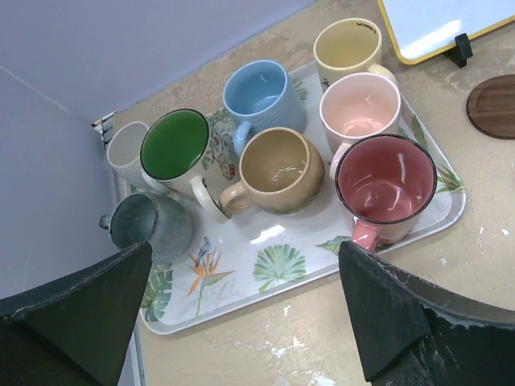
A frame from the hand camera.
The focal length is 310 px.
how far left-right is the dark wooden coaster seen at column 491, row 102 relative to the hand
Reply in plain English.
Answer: Something like 11.7 inches right.
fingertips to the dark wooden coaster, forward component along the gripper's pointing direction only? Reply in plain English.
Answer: That'd be 10.3 inches.
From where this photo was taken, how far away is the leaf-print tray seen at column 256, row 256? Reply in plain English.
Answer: The leaf-print tray sits about 16.6 inches away.
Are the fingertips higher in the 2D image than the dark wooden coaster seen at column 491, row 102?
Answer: No.
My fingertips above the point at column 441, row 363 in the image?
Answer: Yes.
